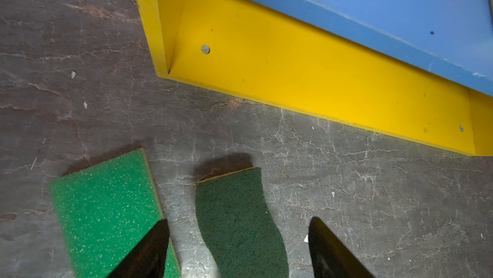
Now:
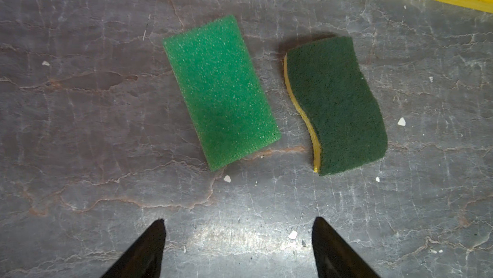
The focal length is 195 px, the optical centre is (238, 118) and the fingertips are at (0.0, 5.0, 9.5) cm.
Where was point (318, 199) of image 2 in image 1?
out of view
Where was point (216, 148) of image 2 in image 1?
out of view
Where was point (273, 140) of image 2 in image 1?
out of view
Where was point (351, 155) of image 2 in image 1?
out of view
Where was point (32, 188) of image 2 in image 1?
out of view
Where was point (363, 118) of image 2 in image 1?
[265, 254]
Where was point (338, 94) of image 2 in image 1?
[242, 233]
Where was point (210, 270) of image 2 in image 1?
out of view
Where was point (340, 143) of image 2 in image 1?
out of view
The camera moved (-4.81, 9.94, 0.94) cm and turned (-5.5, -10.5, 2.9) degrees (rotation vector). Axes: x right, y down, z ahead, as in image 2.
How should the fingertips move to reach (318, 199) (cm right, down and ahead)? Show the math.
Match in image 1: out of view, so can't triangulate
Estimated depth ≈ 19.0 cm
Right of the camera ≈ 7.8 cm
Down from the camera ≈ 7.4 cm
From the fingertips = (right, down, depth) - fingertips = (7.8, 7.4, 19.0) - (0.0, 5.0, 9.5) = (7.8, 2.4, 9.5) cm
Between the fingers? no
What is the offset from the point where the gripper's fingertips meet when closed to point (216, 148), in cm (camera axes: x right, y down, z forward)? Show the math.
Match in image 1: out of view, so can't triangulate
Estimated depth ≈ 16.4 cm
Right of the camera = (x - centre x) · depth / focal length = (216 - 238) · 16.4 / 195 = -1.9 cm
Down from the camera = (y - centre y) · depth / focal length = (148 - 118) · 16.4 / 195 = 2.5 cm
From the fingertips = (right, down, depth) - fingertips = (-1.9, 2.5, 16.4) - (0.0, 5.0, 9.5) = (-1.9, -2.5, 6.9) cm
Between the fingers? no
